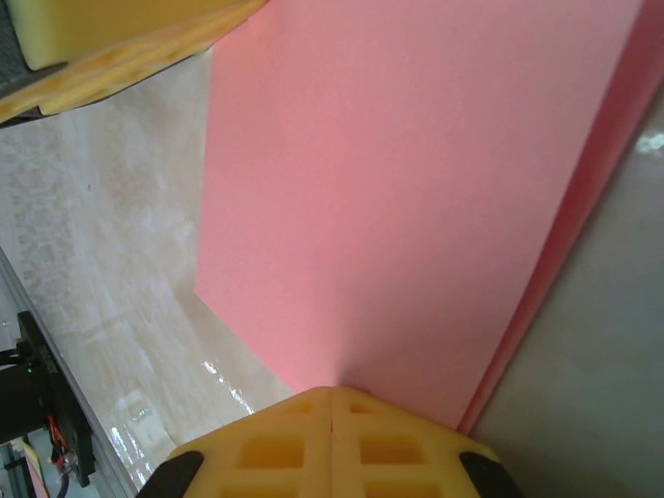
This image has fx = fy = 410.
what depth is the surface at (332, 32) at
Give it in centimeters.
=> 7.4 centimeters
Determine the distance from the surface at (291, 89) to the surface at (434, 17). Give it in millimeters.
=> 34 millimeters
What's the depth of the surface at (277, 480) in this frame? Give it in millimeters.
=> 57 millimeters
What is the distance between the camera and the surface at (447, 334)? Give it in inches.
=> 2.7 inches
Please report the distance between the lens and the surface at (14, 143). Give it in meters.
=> 0.308 meters
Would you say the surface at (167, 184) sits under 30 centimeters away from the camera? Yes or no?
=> yes
